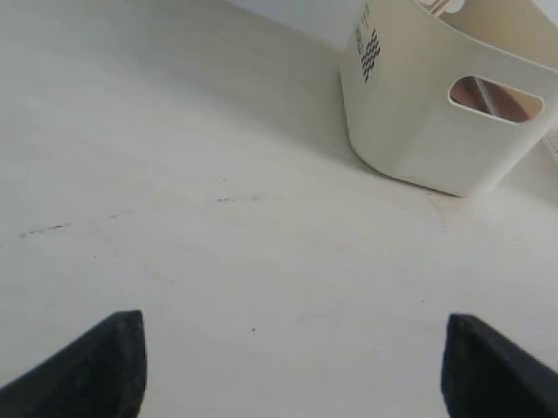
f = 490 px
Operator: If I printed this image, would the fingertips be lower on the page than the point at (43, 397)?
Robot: No.
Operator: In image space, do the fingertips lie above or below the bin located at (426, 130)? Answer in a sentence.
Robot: The fingertips appear below the bin located at (426, 130) in the photo.
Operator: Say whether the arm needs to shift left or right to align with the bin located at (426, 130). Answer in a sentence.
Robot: For alignment with the bin located at (426, 130), the direction of travel is right.
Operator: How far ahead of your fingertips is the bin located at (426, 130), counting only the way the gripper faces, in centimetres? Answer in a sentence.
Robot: Measured along the approach axis, the fingertips are short of the bin located at (426, 130) by 30.8 centimetres.
